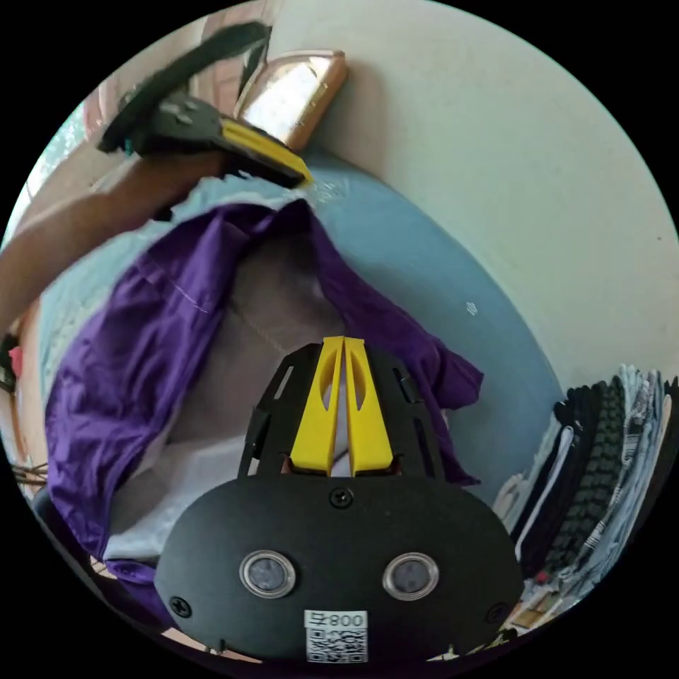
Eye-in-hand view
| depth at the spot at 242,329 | 281mm |
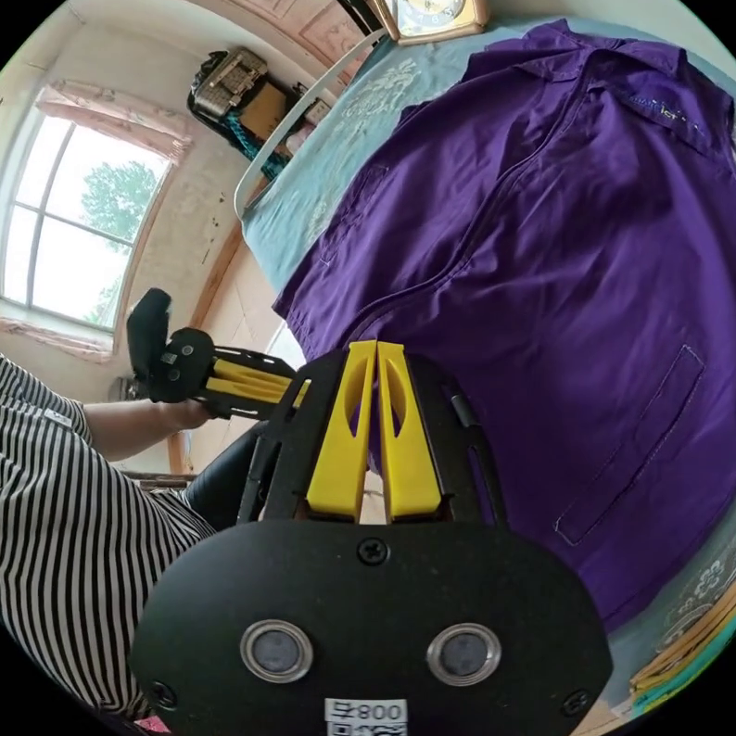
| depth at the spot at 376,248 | 314mm |
